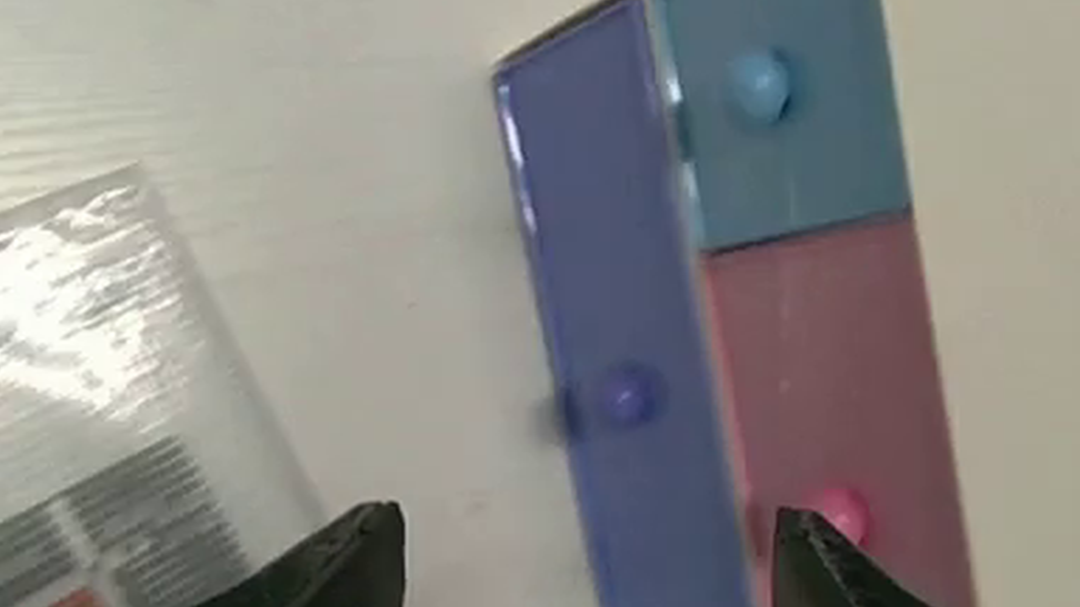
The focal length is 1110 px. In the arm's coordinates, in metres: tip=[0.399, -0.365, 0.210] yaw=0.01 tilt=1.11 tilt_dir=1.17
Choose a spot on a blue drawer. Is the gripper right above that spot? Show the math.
Blue drawer: at (772, 18)
Going straight down, the gripper lands at: (170, 516)
Offset right in the picture ≈ 0.101 m
Offset up in the picture ≈ 0.122 m
Picture right, in the arm's axes = (cos(yaw), sin(yaw)) = (cos(0.01), sin(0.01)) = (1.000, 0.010)
Picture up, in the arm's axes = (-sin(yaw), cos(yaw)) = (-0.010, 1.000)
Move = offset right × picture right + offset up × picture up = 0.101 × (1.000, 0.010) + 0.122 × (-0.010, 1.000) = (0.100, 0.123) m
Goal = tip + move = (0.399, -0.365) + (0.100, 0.123) = (0.499, -0.242) m
Distance to move = √(0.100² + 0.123²) = 0.159 m
Lined up (within 0.02 m)? 0.159 ≥ 0.02, so no
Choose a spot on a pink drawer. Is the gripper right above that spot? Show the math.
Pink drawer: at (822, 321)
Going straight down, the gripper lands at: (170, 516)
Offset right in the picture ≈ 0.120 m
Offset up in the picture ≈ 0.049 m
Picture right, in the arm's axes = (cos(yaw), sin(yaw)) = (cos(0.01), sin(0.01)) = (1.000, 0.010)
Picture up, in the arm's axes = (-sin(yaw), cos(yaw)) = (-0.010, 1.000)
Move = offset right × picture right + offset up × picture up = 0.120 × (1.000, 0.010) + 0.049 × (-0.010, 1.000) = (0.120, 0.050) m
Goal = tip + move = (0.399, -0.365) + (0.120, 0.050) = (0.519, -0.315) m
Distance to move = √(0.120² + 0.050²) = 0.130 m
Lined up (within 0.02 m)? 0.130 ≥ 0.02, so no
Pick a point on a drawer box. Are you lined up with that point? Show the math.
Drawer box: at (1002, 223)
Going straight down, the gripper lands at: (170, 516)
Offset right in the picture ≈ 0.143 m
Offset up in the picture ≈ 0.071 m
Picture right, in the arm's axes = (cos(yaw), sin(yaw)) = (cos(0.01), sin(0.01)) = (1.000, 0.010)
Picture up, in the arm's axes = (-sin(yaw), cos(yaw)) = (-0.010, 1.000)
Move = offset right × picture right + offset up × picture up = 0.143 × (1.000, 0.010) + 0.071 × (-0.010, 1.000) = (0.142, 0.072) m
Goal = tip + move = (0.399, -0.365) + (0.142, 0.072) = (0.541, -0.293) m
Distance to move = √(0.142² + 0.072²) = 0.159 m
Lined up (within 0.02 m)? 0.159 ≥ 0.02, so no
